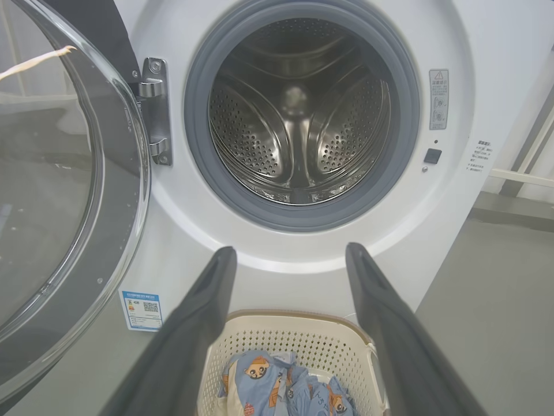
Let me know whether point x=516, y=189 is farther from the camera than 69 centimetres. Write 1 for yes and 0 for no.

1

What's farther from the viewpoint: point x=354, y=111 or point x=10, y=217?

The more distant is point x=354, y=111.

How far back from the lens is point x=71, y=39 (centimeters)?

Roughly 21.8 centimetres from the viewpoint.

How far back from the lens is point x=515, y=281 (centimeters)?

92.6 centimetres or so.

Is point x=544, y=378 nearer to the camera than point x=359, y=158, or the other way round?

Point x=359, y=158 is nearer.

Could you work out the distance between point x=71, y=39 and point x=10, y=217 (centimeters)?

~15.6 centimetres

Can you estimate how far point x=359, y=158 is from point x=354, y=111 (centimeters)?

That's roughly 7.2 centimetres.

